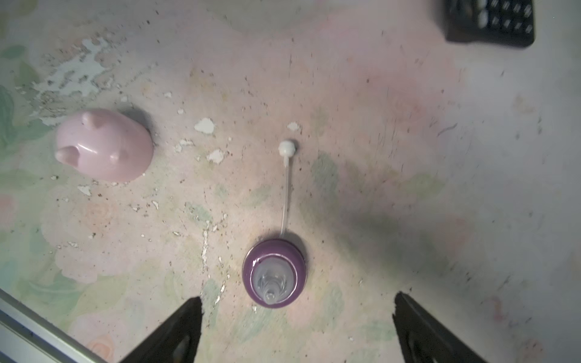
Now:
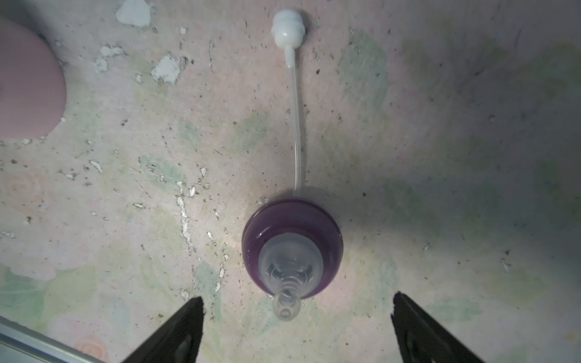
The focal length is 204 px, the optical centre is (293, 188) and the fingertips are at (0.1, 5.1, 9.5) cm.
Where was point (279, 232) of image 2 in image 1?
[269, 256]
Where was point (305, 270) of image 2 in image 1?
[283, 284]
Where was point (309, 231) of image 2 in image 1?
[288, 258]
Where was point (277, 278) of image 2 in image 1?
[264, 286]
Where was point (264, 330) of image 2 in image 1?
[246, 339]
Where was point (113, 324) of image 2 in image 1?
[127, 325]
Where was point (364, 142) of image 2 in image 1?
[324, 210]
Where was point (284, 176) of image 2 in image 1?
[275, 225]
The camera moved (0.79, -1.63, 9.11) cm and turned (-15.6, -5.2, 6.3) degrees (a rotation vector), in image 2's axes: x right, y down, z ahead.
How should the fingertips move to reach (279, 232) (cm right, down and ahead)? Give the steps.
Match in image 1: (269, 256)
Lens distortion: small, but non-square pixels can throw off triangulation
Depth by eye: about 12.0 cm
Right of the camera: about -0.8 cm
Down from the camera: about 2.4 cm
Offset = (right, down, depth) - fingertips = (-0.8, 2.4, 12.0) - (0.1, 5.1, 9.5) = (-0.9, -2.7, 2.5) cm
Would closing now pinch that exact spot? no
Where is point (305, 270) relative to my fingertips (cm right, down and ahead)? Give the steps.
Match in image 1: (283, 284)
Lens distortion: small, but non-square pixels can throw off triangulation
Depth by eye: about 11.8 cm
Right of the camera: about 0.7 cm
Down from the camera: about 4.4 cm
Offset = (right, down, depth) - fingertips = (0.7, 4.4, 11.8) - (0.1, 5.1, 9.5) = (0.6, -0.7, 2.3) cm
Would closing now pinch that exact spot? no
